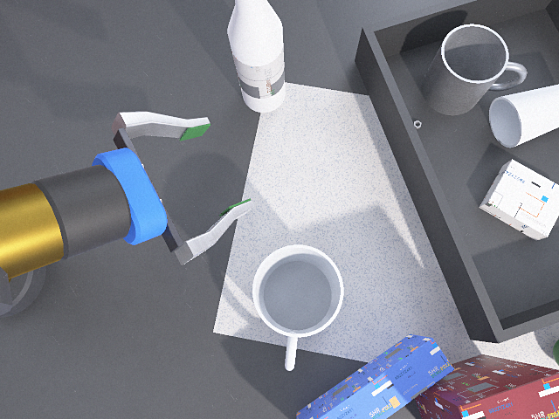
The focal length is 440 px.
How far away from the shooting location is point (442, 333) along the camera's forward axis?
52.5cm

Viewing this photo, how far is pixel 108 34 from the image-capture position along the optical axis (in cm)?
64.1

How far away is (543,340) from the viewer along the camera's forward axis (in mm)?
519

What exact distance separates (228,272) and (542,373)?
0.35 metres

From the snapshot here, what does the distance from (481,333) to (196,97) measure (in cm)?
47.0

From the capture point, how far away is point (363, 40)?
21.81 inches

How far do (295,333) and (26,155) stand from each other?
445mm

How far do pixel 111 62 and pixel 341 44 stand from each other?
331 millimetres

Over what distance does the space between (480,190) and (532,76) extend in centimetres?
18.7

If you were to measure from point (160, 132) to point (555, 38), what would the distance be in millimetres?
567

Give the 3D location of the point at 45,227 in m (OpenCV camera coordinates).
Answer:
(-0.160, 0.012, 0.302)

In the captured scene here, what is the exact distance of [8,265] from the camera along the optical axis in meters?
0.29

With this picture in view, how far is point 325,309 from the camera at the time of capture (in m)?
0.53

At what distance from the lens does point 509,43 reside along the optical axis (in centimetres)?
61.1

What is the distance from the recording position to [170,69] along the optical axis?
24.57 inches

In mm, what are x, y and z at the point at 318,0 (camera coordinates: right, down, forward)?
(57, -309, 643)

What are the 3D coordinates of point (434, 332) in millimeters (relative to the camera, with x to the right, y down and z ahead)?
(188, 149, 526)

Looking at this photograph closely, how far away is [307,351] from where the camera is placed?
527 mm
